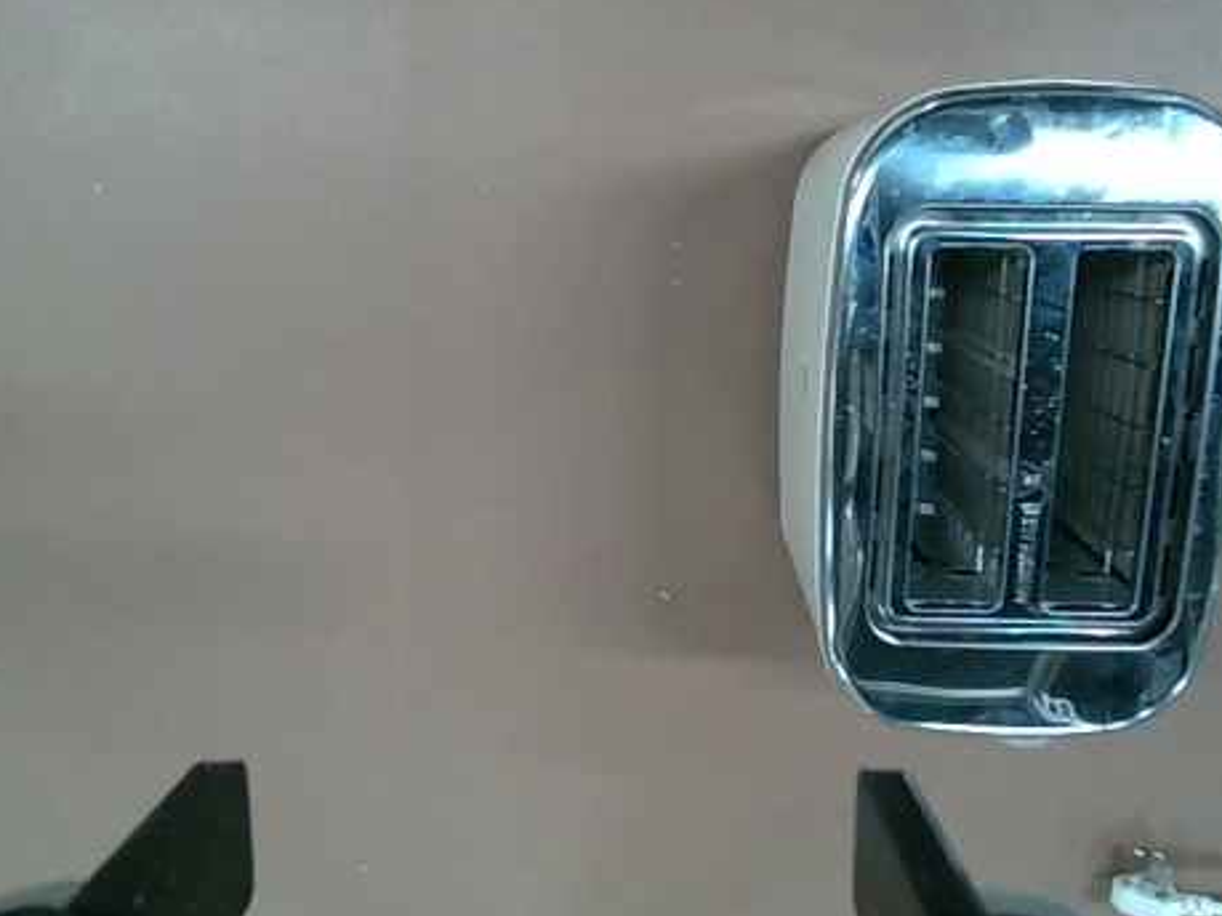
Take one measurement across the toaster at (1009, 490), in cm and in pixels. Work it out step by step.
Real size ≈ 24.5 cm
Edge pixels: (997, 733), (1031, 84)
Size in pixels = √((1031 - 997)² + (733 - 84)²) = 650 px
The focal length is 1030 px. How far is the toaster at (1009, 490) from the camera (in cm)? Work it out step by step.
Depth = focal length · real size / size in pixels = 1030 · 24.5 / 650 = 38.8 cm
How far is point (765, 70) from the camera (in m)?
0.53
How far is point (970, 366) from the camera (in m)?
0.43
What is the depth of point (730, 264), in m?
0.55
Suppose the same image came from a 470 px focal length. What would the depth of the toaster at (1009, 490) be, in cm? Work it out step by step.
Depth = focal length · real size / size in pixels = 470 · 24.5 / 650 = 17.7 cm
